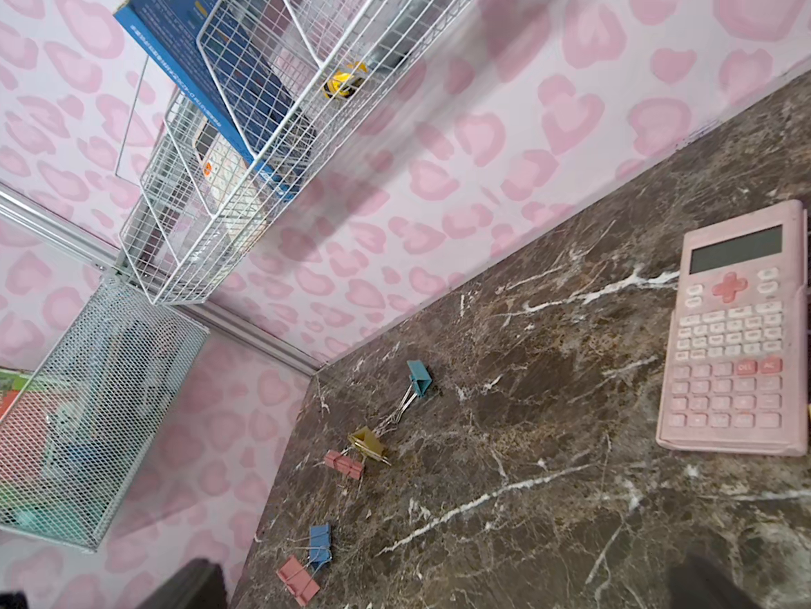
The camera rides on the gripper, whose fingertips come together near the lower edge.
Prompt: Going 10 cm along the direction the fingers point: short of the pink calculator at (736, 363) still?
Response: Yes.

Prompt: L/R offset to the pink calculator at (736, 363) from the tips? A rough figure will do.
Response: 18 cm to the right to line up with the pink calculator at (736, 363).

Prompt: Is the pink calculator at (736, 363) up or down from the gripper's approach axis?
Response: To aim directly at the pink calculator at (736, 363), the end effector must shift, in its own frame, down.

